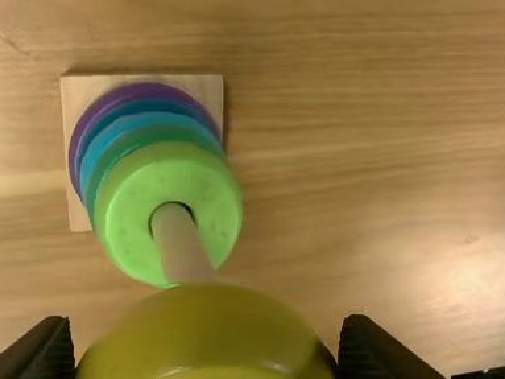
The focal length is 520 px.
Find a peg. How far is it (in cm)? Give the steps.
Location: (182, 242)
Edge pixels: (161, 254), (201, 237)
Span in the image = sqrt((201 - 161)**2 + (254 - 237)**2) = 43 px
Real span ~ 1.4 cm
Depth = focal length * real span / span in the image = 520 * 1.4 / 43 = 16.9 cm
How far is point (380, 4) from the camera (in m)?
0.30
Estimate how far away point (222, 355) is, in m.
0.08
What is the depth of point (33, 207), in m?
0.29
